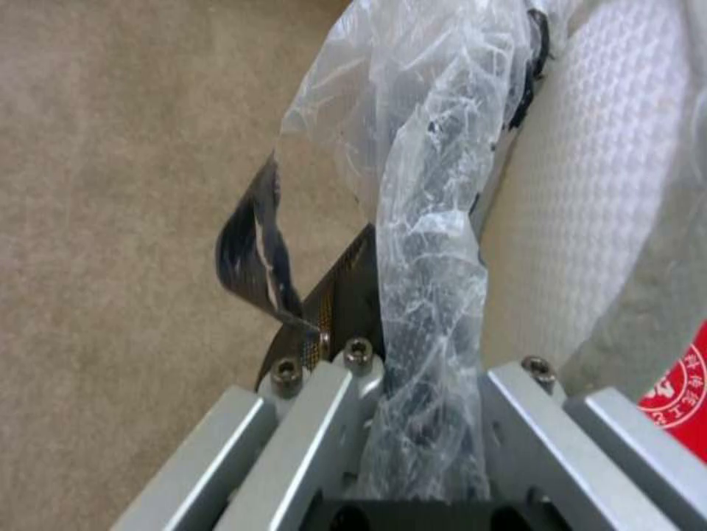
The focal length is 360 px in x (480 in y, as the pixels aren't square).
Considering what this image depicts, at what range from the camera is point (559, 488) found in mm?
70

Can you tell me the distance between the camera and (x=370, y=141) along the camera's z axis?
0.139m

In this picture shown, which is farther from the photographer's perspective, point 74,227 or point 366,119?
point 74,227

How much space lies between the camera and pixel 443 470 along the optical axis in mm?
98

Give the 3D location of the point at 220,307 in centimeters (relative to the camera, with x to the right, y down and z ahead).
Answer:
(-17.1, 3.8, 46.2)

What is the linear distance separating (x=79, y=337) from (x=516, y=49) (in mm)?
466

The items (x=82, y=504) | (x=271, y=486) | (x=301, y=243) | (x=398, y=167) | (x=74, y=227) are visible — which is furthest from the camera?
(x=301, y=243)

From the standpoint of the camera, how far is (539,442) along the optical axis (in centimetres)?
7.5

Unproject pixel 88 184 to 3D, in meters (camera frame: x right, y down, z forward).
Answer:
(-0.349, -0.082, 0.469)

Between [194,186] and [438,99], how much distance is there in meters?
0.484

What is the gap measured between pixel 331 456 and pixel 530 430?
44 millimetres

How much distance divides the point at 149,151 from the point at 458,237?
1.769 ft

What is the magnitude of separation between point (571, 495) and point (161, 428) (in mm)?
416

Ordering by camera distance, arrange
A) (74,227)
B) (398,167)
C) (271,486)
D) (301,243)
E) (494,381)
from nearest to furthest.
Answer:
(271,486) < (494,381) < (398,167) < (74,227) < (301,243)

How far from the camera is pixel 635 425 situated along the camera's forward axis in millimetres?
76

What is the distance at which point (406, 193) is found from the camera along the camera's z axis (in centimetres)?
11.4

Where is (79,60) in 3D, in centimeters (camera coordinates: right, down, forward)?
(-41.9, -23.7, 54.2)

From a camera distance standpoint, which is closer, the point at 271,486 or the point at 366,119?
the point at 271,486

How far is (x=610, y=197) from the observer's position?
121 millimetres

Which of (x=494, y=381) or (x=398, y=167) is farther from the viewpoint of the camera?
(x=398, y=167)

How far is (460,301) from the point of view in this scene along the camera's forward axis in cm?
10.5

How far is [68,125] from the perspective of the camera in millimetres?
494

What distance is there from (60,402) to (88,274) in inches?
4.51
